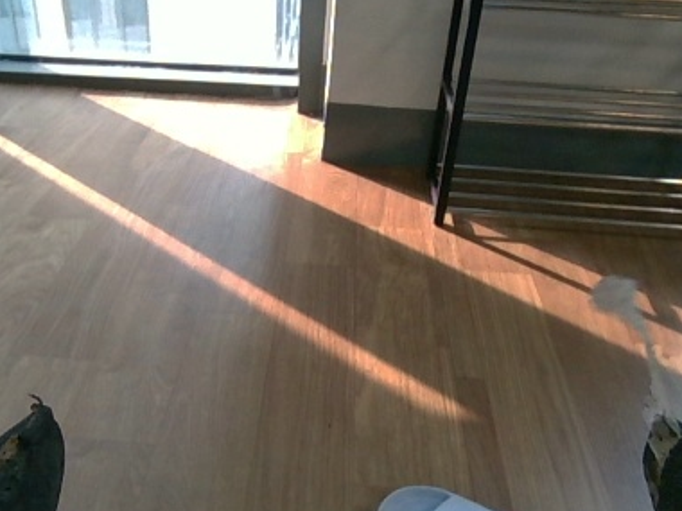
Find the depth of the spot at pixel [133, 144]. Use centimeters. approximately 142.2 centimeters
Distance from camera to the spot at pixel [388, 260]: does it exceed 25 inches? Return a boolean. true
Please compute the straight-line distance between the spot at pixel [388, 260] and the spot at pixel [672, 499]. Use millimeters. approximately 997 millimeters
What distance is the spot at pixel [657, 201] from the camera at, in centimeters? approximately 132.3 centimeters
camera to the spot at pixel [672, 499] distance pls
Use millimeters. approximately 93 millimeters
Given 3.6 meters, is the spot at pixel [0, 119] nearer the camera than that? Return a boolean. true
